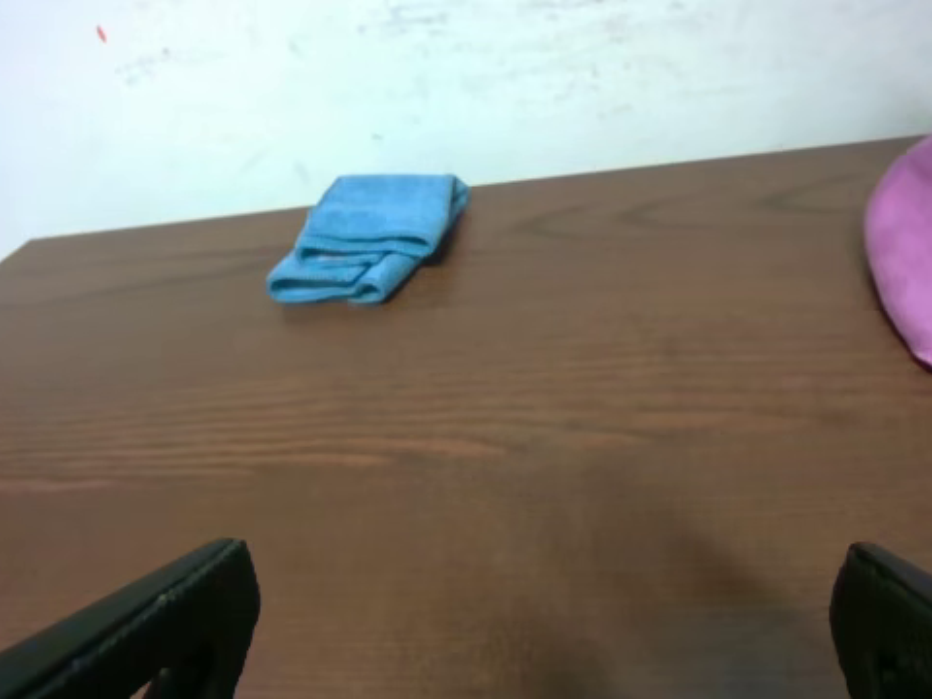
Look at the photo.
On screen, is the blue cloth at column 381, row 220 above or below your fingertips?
above
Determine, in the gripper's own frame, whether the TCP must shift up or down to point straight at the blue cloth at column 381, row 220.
down
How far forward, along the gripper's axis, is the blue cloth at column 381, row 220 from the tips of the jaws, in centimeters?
41.0 cm
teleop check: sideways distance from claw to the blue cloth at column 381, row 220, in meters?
0.122 m left
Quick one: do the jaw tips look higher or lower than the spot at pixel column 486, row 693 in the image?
higher
